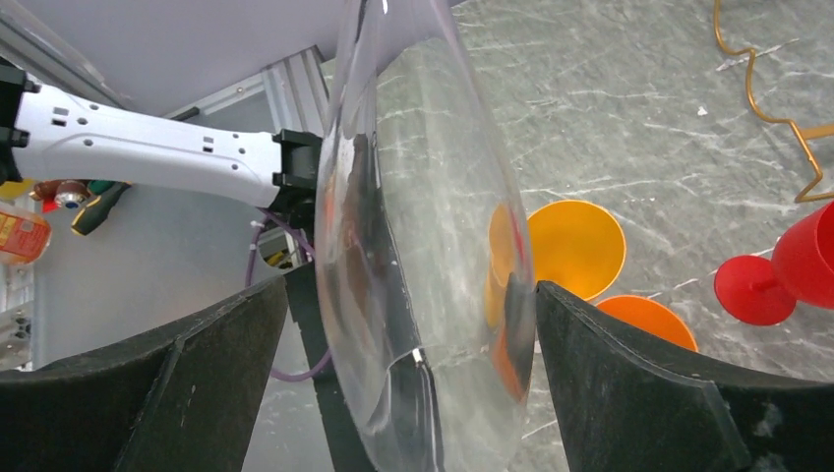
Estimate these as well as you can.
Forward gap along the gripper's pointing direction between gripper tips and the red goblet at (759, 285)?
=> 15.7 centimetres
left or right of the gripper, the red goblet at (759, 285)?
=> right
